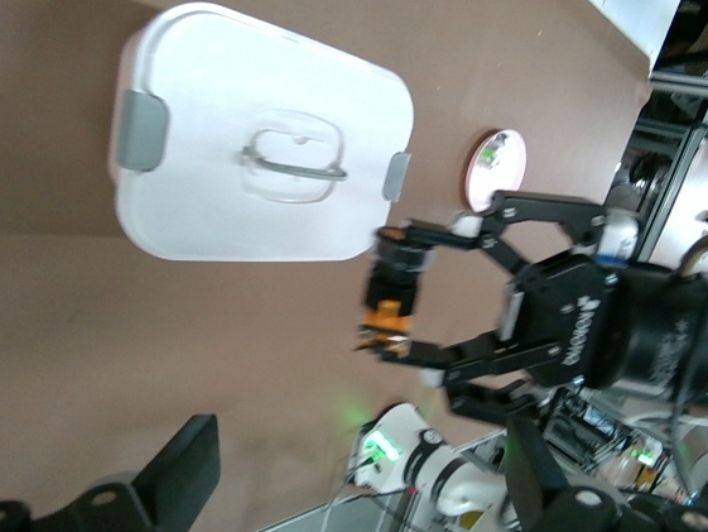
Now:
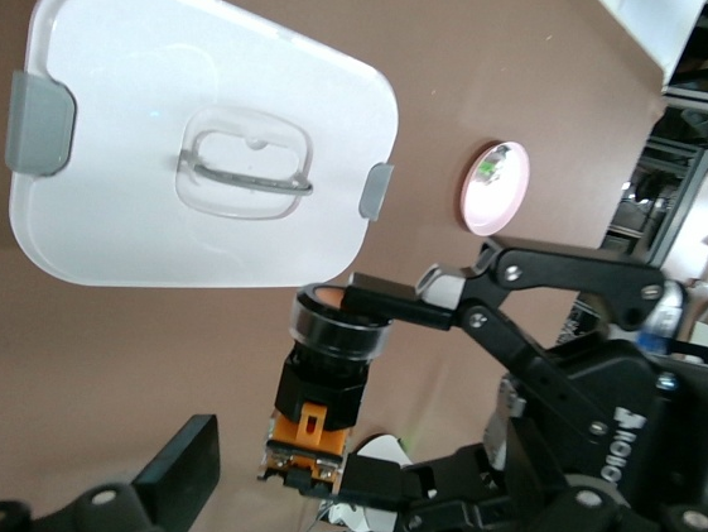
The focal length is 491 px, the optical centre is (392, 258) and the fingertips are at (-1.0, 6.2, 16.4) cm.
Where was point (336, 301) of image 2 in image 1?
[401, 239]
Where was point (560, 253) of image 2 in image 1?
[540, 198]
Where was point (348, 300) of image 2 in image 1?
[409, 237]
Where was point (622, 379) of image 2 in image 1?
[582, 279]
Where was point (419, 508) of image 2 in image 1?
[457, 366]
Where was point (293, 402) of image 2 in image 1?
[375, 300]
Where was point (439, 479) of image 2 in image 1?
[467, 351]
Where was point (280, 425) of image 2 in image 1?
[369, 315]
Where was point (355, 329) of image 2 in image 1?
[411, 251]
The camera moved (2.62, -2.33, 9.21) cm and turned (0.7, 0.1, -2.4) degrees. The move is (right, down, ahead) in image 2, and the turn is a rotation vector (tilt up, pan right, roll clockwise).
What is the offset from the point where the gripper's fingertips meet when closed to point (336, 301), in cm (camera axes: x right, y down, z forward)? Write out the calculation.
Same point in image 1: (401, 239)
Lens distortion: small
Corrected for the turn = (401, 239) rotated by (-0.7, -0.1, 2.4) degrees = (401, 245)
Shift in x = 401 - 336 = 65 px
Pixels from centre = 401 - 392 = 9 px
Depth = (focal length × move right - pixels from centre × move ahead) / shift = (491 × 2.62 - 9 × 9.21) / 65 = (1286.42 - 82.89) / 65 = 1203.53 / 65 = 18.5 cm
Right of the camera = (x - centre x) × depth / focal length = (336 - 392) × 18.5 / 491 = -2.1 cm
Down from the camera = (y - centre y) × depth / focal length = (301 - 258) × 18.5 / 491 = 1.6 cm
Offset = (right, down, depth) - fingertips = (-2.1, 1.6, 18.5) - (-1.0, 6.2, 16.4) = (-1.1, -4.6, 2.1) cm
Between the fingers? no
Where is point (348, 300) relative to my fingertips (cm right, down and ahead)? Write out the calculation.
Same point in image 1: (409, 237)
Lens distortion: small
Corrected for the turn = (409, 237) rotated by (-0.7, -0.1, 2.4) degrees = (409, 244)
Shift in x = 409 - 348 = 61 px
Pixels from centre = 409 - 392 = 17 px
Depth = (focal length × move right - pixels from centre × move ahead) / shift = (491 × 2.62 - 17 × 9.21) / 61 = (1286.42 - 156.57) / 61 = 1129.85 / 61 = 18.5 cm
Right of the camera = (x - centre x) × depth / focal length = (348 - 392) × 18.5 / 491 = -1.7 cm
Down from the camera = (y - centre y) × depth / focal length = (300 - 258) × 18.5 / 491 = 1.6 cm
Offset = (right, down, depth) - fingertips = (-1.7, 1.6, 18.5) - (-1.0, 6.2, 16.4) = (-0.7, -4.6, 2.1) cm
Between the fingers? no
